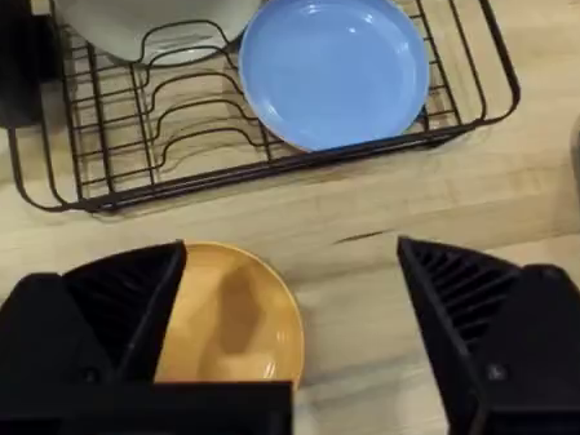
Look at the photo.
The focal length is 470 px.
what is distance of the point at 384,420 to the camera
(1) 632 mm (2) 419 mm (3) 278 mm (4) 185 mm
2
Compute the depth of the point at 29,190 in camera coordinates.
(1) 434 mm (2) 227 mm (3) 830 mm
1
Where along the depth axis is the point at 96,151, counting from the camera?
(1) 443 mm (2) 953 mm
1
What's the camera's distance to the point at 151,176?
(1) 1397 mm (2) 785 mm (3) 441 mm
3
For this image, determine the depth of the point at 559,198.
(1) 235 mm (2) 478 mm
2
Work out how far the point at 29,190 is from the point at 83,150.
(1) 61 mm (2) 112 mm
1
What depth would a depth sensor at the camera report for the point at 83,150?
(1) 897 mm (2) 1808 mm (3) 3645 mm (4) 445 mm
4
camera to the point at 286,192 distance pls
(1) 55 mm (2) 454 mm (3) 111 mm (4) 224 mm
2
